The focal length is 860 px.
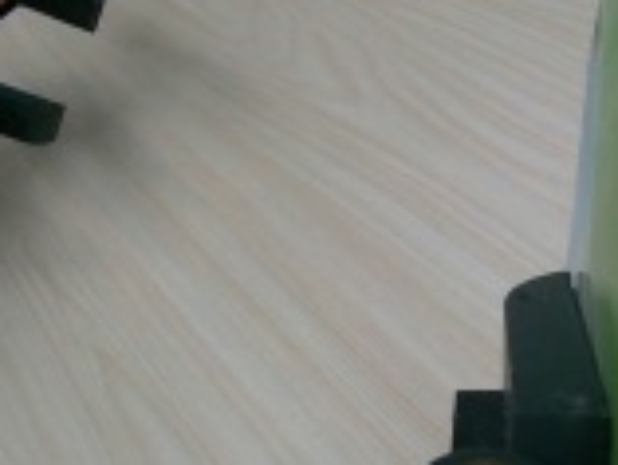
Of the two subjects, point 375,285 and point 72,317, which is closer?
point 375,285

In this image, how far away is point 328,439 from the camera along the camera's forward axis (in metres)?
0.333

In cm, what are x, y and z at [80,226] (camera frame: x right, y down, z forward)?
(-11.2, -0.2, 47.3)

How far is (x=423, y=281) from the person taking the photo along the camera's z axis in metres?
0.357

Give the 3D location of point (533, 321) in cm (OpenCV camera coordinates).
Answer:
(2.4, 1.0, 9.1)

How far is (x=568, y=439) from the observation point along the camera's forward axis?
0.250 feet

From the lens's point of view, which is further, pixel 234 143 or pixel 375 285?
pixel 234 143

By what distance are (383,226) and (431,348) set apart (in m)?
0.070

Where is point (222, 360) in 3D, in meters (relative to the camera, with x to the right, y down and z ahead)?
(-0.035, 0.055, 0.380)

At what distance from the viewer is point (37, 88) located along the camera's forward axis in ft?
1.866

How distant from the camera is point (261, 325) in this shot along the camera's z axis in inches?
15.01

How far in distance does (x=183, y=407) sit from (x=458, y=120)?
17.7 centimetres

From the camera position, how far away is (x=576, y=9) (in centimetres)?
40.8

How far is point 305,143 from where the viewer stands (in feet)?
1.437

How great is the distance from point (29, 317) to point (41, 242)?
0.047 metres

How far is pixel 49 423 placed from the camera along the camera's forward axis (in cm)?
40.1

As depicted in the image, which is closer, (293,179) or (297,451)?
(297,451)

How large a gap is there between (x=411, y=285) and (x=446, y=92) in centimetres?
11.0

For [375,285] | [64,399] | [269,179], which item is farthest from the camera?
[269,179]

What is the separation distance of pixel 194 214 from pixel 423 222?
4.86 inches

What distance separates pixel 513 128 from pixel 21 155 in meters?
0.291

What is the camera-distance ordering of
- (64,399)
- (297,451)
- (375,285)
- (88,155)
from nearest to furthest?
(297,451)
(375,285)
(64,399)
(88,155)

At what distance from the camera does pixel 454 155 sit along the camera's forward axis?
0.389m
